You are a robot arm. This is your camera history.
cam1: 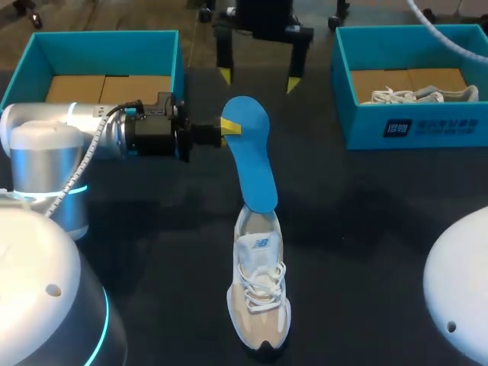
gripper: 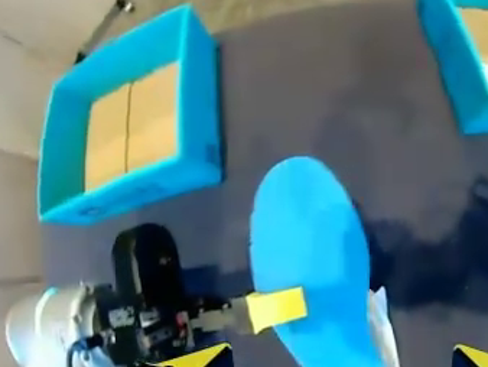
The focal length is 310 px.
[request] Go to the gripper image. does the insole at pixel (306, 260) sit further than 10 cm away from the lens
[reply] yes
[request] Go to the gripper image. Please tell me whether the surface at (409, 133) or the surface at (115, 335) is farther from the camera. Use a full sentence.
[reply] In terms of distance to the camera, between the surface at (409, 133) and the surface at (115, 335) the larger belongs to the surface at (409, 133).
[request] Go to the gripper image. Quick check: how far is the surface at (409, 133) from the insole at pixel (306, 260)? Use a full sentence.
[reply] The direct distance between the surface at (409, 133) and the insole at pixel (306, 260) works out to 34.0 cm.
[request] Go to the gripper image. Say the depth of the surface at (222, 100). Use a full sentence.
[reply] The surface at (222, 100) sits 56.3 cm from the camera.
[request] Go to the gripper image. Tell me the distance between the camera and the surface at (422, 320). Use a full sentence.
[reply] The depth at the surface at (422, 320) is 36.9 cm.
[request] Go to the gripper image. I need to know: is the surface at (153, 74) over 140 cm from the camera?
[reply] no
